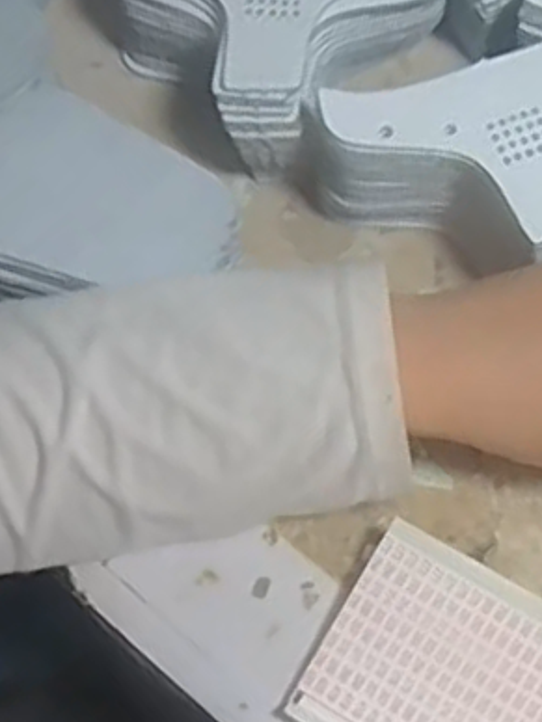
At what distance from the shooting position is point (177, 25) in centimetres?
40.5

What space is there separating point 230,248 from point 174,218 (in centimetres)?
2.1

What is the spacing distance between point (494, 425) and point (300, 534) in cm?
8.9

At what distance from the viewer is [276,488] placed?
328mm

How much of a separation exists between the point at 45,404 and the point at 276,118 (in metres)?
0.131

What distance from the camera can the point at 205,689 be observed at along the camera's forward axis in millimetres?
349

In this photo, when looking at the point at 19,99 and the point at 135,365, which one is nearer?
the point at 135,365

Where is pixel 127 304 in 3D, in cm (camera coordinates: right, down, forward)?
(-4.5, -1.8, 33.5)

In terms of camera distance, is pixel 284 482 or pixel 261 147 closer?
pixel 284 482

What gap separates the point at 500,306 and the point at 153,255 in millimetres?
115

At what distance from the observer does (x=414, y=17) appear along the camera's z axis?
0.394 m

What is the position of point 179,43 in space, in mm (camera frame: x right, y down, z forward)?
(-35, -123, 412)

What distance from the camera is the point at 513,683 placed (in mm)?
333

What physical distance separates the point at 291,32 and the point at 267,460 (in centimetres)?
15.6

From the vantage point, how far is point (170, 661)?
35.4cm

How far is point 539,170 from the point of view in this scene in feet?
1.144

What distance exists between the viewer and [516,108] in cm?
35.5

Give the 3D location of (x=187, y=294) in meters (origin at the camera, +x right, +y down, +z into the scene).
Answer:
(-0.026, -0.021, 0.332)

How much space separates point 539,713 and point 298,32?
0.249 metres

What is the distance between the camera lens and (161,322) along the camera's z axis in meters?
0.329

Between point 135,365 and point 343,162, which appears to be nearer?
point 135,365
